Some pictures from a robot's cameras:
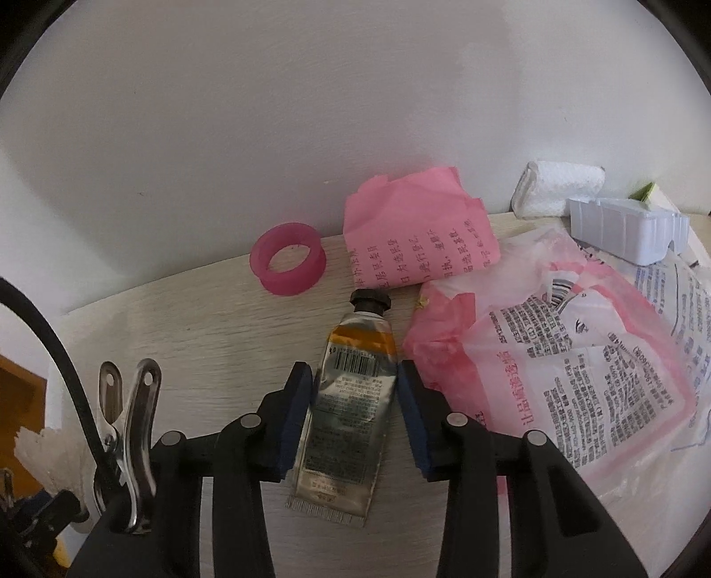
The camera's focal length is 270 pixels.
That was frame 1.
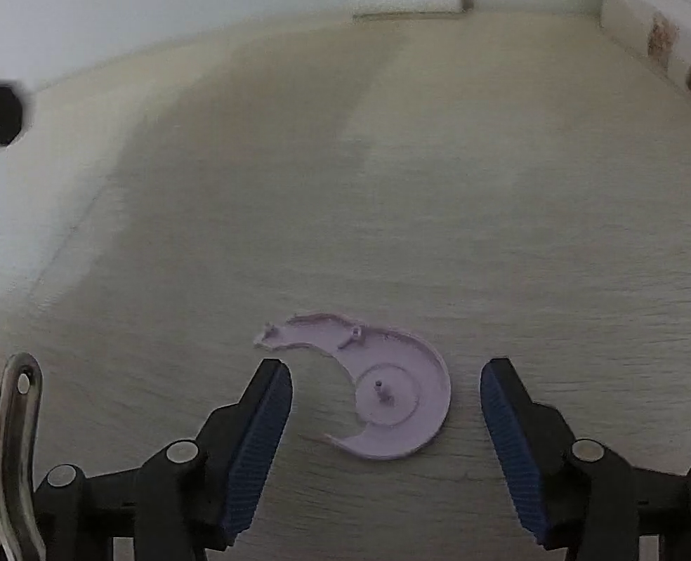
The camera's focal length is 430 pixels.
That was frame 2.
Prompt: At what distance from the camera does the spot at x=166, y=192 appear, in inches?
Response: 8.7 inches

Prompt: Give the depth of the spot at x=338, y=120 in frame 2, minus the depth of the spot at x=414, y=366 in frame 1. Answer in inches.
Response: 4.3 inches

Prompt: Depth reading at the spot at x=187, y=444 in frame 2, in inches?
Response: 3.2 inches

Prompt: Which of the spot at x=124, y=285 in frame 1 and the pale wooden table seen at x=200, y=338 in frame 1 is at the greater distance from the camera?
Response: the spot at x=124, y=285 in frame 1

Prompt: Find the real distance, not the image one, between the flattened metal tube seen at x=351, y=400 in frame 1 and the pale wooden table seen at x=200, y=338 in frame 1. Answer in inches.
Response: 3.3 inches

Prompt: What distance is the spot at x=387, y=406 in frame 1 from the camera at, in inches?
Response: 4.0 inches

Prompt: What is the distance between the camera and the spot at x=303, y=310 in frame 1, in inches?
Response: 4.9 inches

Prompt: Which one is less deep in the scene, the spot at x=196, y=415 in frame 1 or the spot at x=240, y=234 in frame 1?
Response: the spot at x=196, y=415 in frame 1

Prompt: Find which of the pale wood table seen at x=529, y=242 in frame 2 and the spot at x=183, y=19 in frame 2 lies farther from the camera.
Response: the spot at x=183, y=19 in frame 2

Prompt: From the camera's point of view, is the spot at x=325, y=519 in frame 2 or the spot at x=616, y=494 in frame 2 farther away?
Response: the spot at x=325, y=519 in frame 2

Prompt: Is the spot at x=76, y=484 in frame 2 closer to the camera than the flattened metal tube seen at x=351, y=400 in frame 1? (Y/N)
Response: Y

